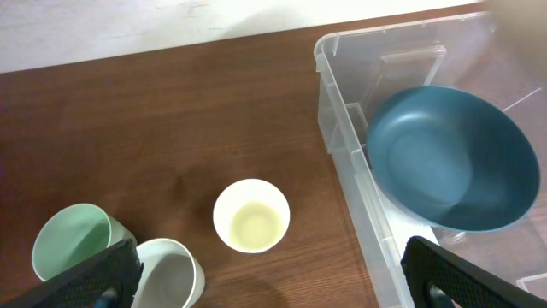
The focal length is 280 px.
To center the container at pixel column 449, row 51 on the tool axis, the gripper moves 0.237 m to the right and 0.034 m up.
The lateral correction needed for the bluish dish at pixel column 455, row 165 is to the right.
The forward offset of the bluish dish from the gripper's fingertips along the tool axis is 0.271 m.
Looking down the gripper's axis, the fingertips are behind the container by 0.328 m.
